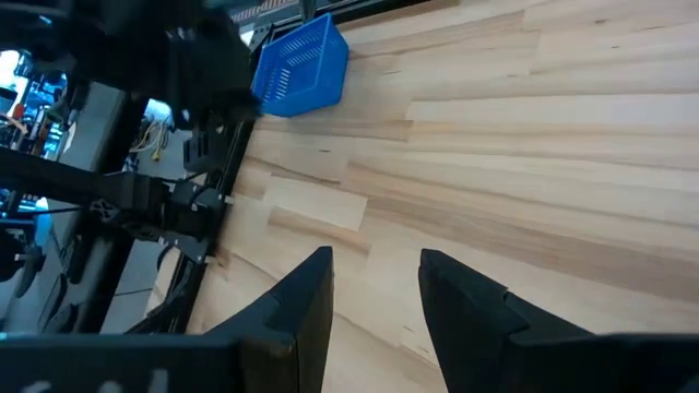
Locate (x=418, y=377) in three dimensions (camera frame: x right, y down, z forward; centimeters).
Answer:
(6.4, 16.0, 31.8)

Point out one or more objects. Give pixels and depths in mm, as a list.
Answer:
- table (371, 272): 383 mm

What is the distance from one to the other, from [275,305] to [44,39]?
1.051 ft

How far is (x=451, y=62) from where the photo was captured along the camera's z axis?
15.33 inches

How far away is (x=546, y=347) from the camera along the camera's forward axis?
0.051 m

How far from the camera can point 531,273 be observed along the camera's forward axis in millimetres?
280

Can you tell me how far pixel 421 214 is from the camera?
1.187 ft

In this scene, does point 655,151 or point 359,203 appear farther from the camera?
point 359,203

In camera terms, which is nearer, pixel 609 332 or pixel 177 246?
pixel 609 332

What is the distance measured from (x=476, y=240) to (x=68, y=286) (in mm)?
1076

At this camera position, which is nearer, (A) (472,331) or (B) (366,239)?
(A) (472,331)

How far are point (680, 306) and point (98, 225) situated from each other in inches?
42.94

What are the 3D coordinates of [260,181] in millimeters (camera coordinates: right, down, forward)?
(-142, -28, 578)

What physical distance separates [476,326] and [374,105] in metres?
0.408

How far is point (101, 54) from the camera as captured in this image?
0.934 feet

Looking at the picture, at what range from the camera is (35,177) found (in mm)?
434

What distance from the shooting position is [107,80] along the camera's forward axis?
0.300 meters

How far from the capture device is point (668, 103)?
25.2cm
